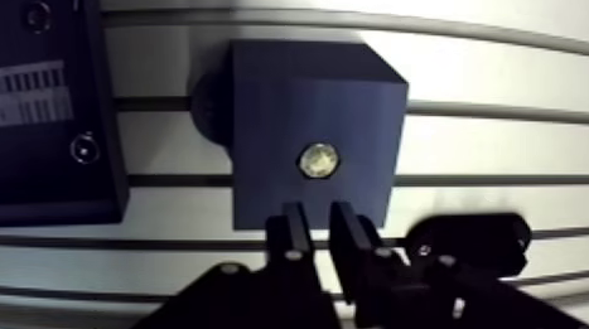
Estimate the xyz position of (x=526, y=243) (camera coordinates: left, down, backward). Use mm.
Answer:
(-177, 58, -334)

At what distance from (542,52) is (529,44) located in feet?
0.035

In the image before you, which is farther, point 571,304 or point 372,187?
point 571,304

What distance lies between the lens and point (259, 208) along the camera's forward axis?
0.219 m

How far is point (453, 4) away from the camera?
25.5 centimetres

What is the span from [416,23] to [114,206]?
0.200 m

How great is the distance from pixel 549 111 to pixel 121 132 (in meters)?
0.280

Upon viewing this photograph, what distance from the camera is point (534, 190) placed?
1.072 ft

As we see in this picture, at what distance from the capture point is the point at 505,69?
10.95 inches

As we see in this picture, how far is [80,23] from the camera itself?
0.227 meters

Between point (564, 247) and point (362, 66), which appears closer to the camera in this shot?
point (362, 66)

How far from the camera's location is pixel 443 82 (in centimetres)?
27.7

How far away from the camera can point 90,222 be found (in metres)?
0.257

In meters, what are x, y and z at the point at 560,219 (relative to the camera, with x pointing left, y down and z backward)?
(-0.215, 0.042, -0.345)

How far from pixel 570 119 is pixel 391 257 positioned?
0.247 m

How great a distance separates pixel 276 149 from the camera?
20.7 cm

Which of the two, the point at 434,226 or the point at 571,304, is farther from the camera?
the point at 571,304
